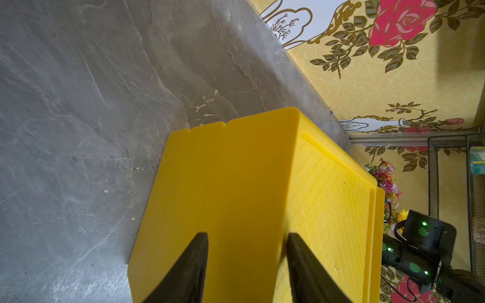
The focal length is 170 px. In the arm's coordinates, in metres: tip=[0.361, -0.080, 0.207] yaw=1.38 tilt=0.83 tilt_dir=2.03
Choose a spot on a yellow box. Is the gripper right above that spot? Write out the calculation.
Yellow box: pixel (255, 178)
Spot straight below the gripper: (243, 243)
Gap right in the image ≈ 0.009 m
Gap up in the image ≈ 0.033 m
Image right, in the arm's axes = (cos(yaw), sin(yaw)) = (cos(1.38), sin(1.38)) = (0.190, 0.982)
Image up, in the arm's axes = (-sin(yaw), cos(yaw)) = (-0.982, 0.190)
Move = gap right × image right + gap up × image up = 0.009 × (0.190, 0.982) + 0.033 × (-0.982, 0.190) = (-0.031, 0.015) m
Goal = tip + move = (0.361, -0.080) + (-0.031, 0.015) = (0.330, -0.065) m
Distance to move = √((-0.031)² + 0.015²) = 0.034 m
Lined up (within 0.02 m)? 0.034 ≥ 0.02, so no
